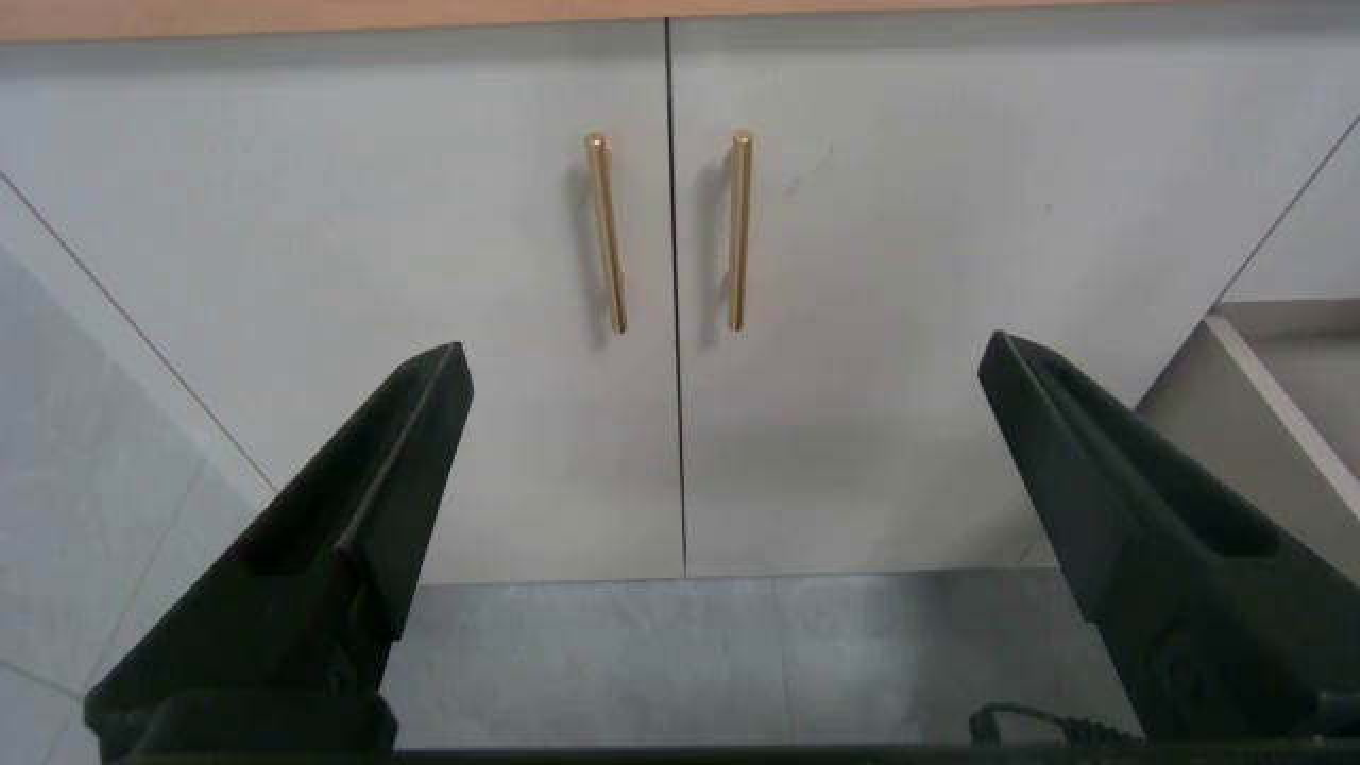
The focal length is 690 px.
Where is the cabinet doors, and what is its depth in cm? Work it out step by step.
Pixel: (426, 256)
Edge pixels: (132, 319), (667, 299)
Size in the image = √((667 - 132)² + (319 - 299)²) = 535 px
Real size ≈ 36.9 cm
Depth = focal length · real size / size in the image = 690 · 36.9 / 535 = 47.6 cm
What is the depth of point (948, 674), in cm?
83.3
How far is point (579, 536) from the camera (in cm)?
71.9
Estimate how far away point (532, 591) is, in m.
0.888
